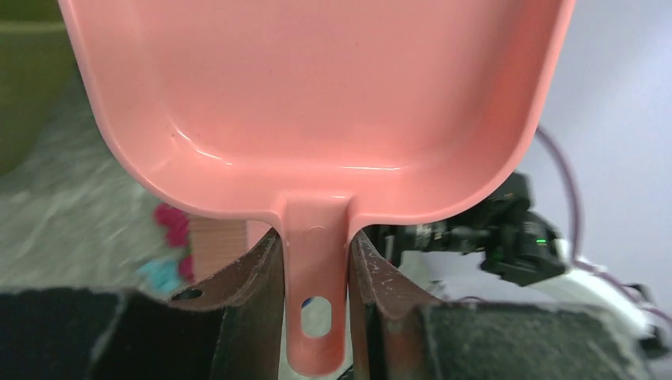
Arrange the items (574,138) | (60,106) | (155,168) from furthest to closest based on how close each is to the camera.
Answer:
(574,138) > (60,106) > (155,168)

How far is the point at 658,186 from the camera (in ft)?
2.125

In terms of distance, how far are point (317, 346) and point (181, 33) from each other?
13.2 cm

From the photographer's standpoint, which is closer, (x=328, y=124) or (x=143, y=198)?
(x=328, y=124)

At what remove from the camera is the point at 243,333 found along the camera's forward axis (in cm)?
7.1

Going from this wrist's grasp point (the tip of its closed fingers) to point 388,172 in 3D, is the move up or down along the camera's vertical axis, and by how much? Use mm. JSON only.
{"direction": "up", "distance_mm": 25}

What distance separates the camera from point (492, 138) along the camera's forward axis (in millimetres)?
121

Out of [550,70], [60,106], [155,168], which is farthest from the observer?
[60,106]

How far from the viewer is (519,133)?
109 millimetres

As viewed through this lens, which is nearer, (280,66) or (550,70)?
(550,70)

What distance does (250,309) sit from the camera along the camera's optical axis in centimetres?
7.6

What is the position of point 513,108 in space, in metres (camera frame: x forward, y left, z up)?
(0.112, -0.059, 0.027)

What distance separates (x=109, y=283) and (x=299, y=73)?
436mm

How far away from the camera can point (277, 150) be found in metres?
0.141

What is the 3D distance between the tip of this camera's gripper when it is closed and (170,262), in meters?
0.415

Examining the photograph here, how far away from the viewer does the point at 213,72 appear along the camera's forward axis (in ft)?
0.411

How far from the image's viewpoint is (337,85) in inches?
5.04

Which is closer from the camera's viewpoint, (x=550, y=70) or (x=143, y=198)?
(x=550, y=70)

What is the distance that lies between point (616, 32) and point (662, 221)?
0.374 metres

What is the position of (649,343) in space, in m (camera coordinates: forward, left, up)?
(0.435, -0.403, -0.195)

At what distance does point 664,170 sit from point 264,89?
0.824 metres

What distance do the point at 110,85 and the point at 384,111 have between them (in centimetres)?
9.4

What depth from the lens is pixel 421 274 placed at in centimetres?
93.0

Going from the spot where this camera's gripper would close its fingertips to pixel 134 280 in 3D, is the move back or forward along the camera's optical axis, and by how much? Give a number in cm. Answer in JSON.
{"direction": "forward", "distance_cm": 29.8}

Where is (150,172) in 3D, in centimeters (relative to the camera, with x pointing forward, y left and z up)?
(11.7, 6.4, 0.7)

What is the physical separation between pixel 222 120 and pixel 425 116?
8.0 cm

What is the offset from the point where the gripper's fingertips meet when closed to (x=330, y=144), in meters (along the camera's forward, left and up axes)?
(-0.009, -0.004, 0.037)
